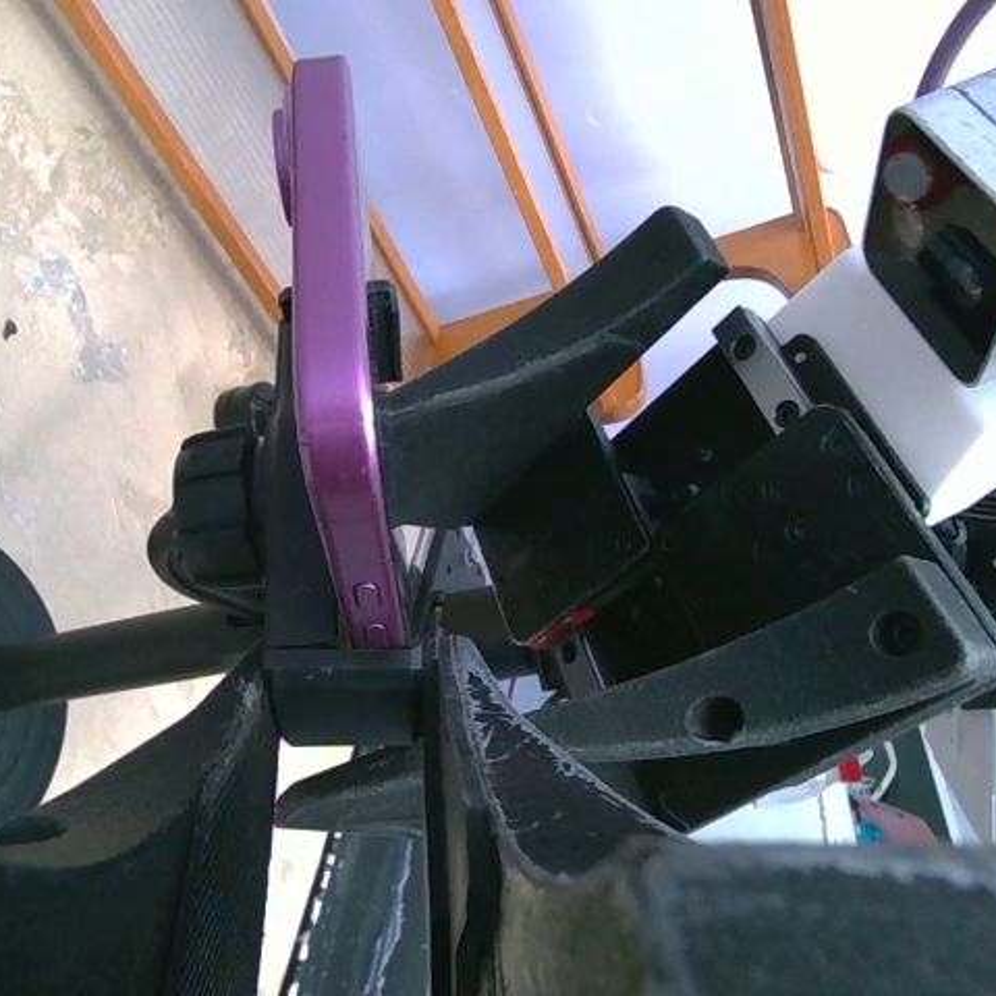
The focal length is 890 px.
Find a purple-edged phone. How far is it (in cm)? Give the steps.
Location: (314, 119)
Edge pixels: (306, 59), (362, 647)
Apparent size = √((362 - 306)² + (647 - 59)²) = 591 px
Physical size ≈ 8.1 cm
Depth = focal length · physical size / apparent size = 890 · 8.1 / 591 = 12.2 cm
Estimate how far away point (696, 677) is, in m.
0.158
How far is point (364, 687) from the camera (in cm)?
12.5
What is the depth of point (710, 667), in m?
0.158
